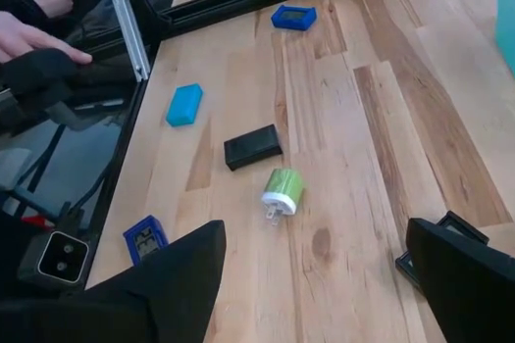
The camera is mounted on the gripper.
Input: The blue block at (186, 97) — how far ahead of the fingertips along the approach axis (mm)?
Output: 349 millimeters ahead.
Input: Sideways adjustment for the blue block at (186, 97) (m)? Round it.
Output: Best guess: 0.16 meters to the left.
